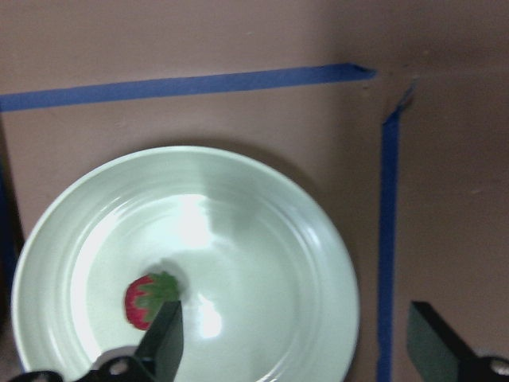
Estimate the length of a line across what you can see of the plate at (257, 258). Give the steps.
Physical size ≈ 18.5 cm
Edges: (18, 264), (351, 264)
Apparent size = 351 - 18 = 333 px
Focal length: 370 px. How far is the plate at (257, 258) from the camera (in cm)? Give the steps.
Distance from the camera = focal length × physical size / apparent size = 370 × 18.5 / 333 = 20.6 cm
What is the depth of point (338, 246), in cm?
20.6
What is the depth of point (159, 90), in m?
0.213
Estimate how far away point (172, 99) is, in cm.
21.4
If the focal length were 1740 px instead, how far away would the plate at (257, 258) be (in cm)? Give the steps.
Distance from the camera = focal length × physical size / apparent size = 1740 × 18.5 / 333 = 96.7 cm
